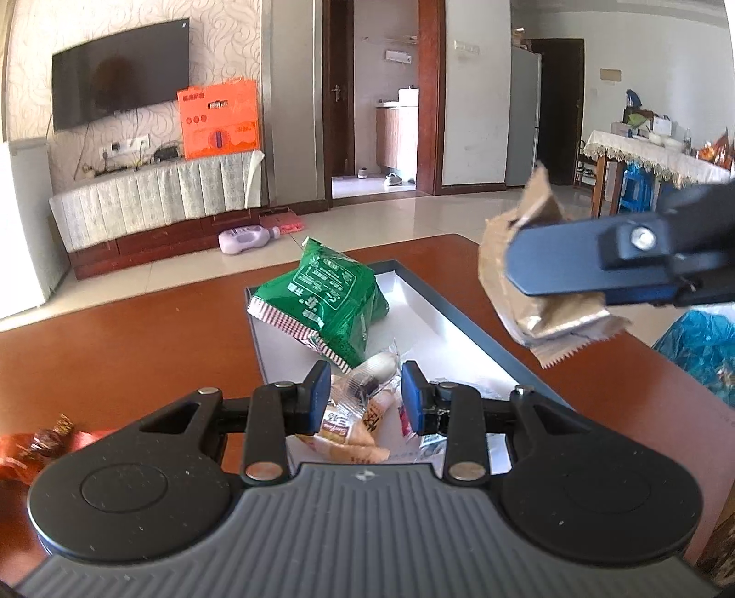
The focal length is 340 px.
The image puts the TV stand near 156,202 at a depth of 147 centimeters.
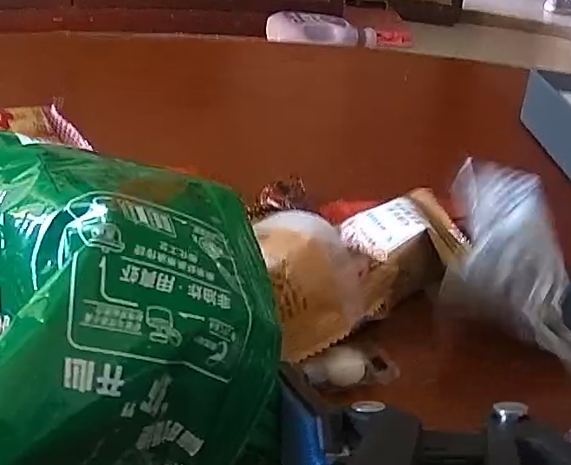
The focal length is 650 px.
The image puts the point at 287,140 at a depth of 39 centimeters.
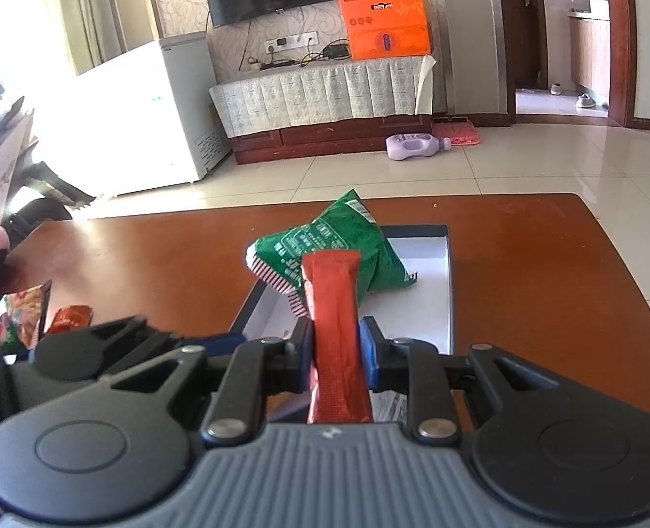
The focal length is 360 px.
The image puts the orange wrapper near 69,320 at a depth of 36 centimeters.
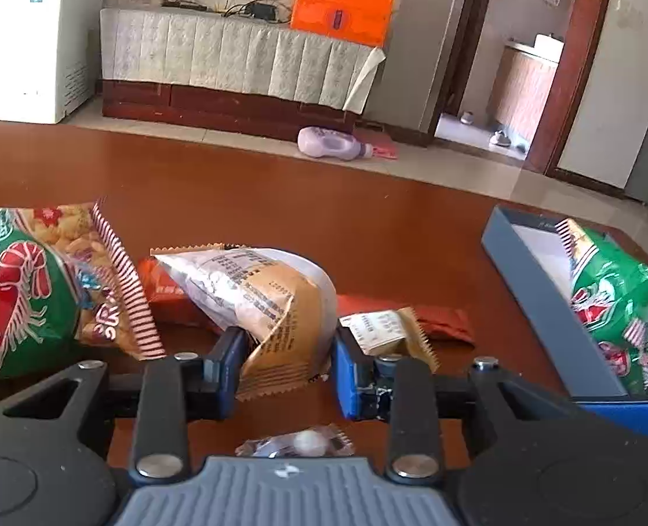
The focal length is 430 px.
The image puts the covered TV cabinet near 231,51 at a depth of 161 centimeters.
